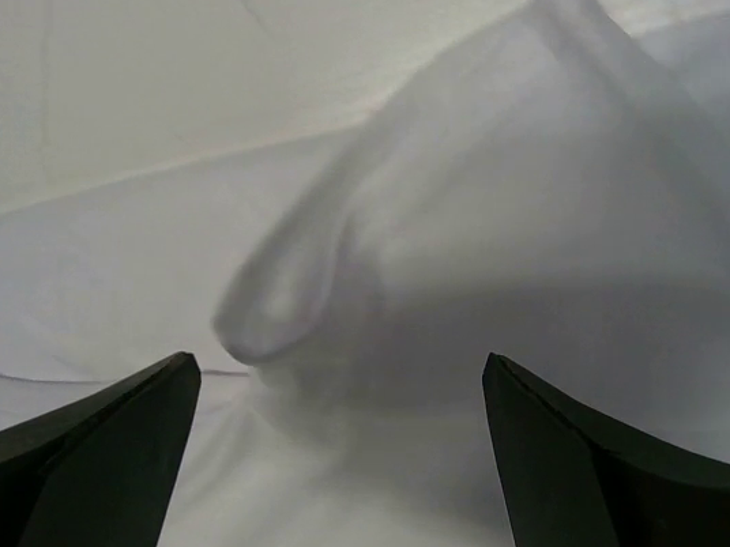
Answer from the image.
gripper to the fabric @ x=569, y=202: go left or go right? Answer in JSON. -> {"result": "right"}
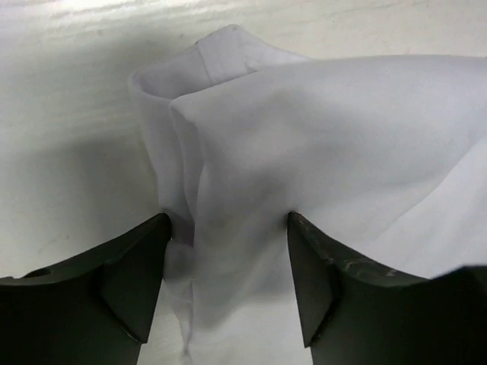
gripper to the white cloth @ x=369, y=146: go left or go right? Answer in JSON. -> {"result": "right"}
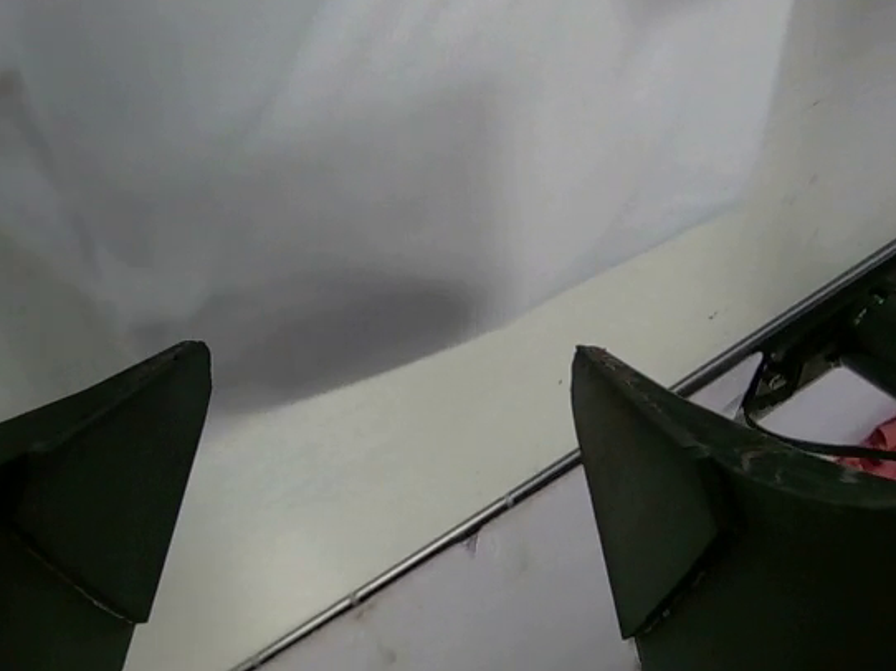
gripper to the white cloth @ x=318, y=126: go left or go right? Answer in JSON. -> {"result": "left"}
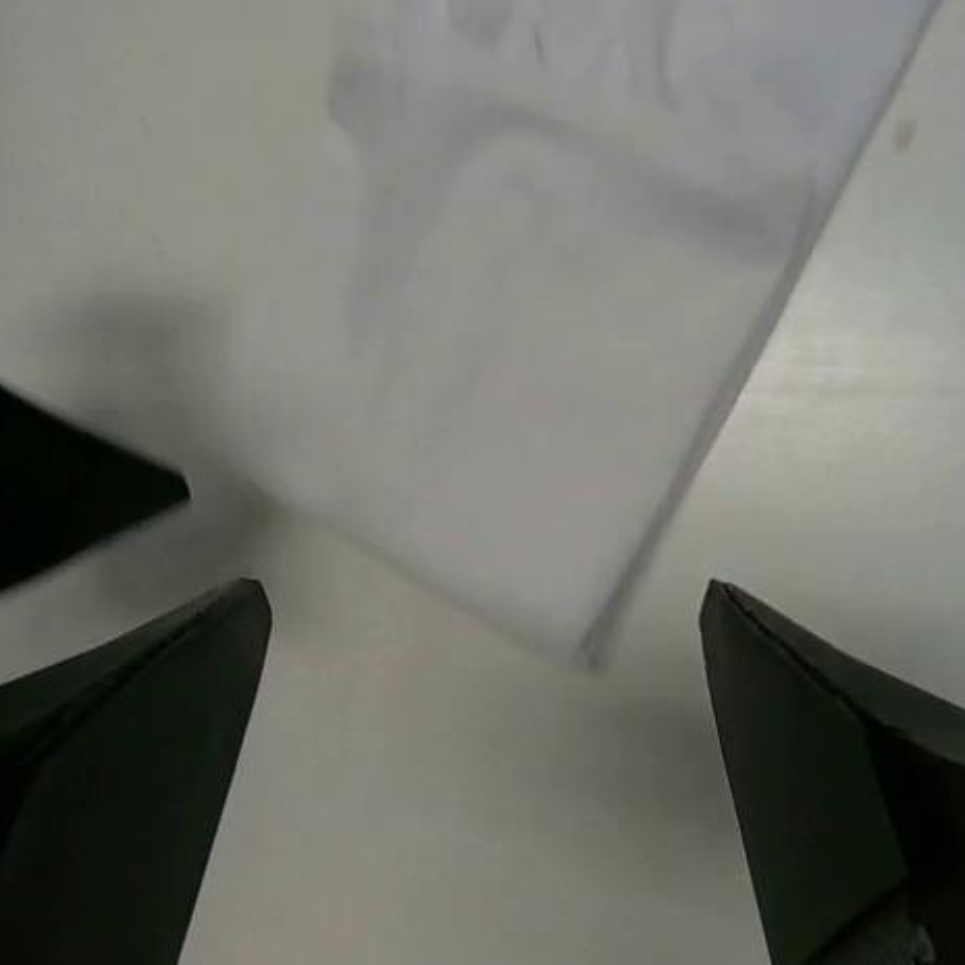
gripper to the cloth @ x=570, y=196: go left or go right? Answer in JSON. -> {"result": "right"}
